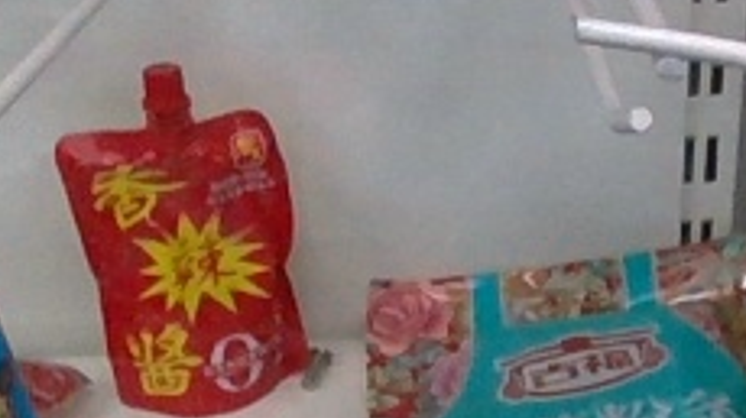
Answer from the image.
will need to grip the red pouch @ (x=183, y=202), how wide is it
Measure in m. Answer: 0.094
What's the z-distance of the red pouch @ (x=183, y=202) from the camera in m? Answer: 0.592
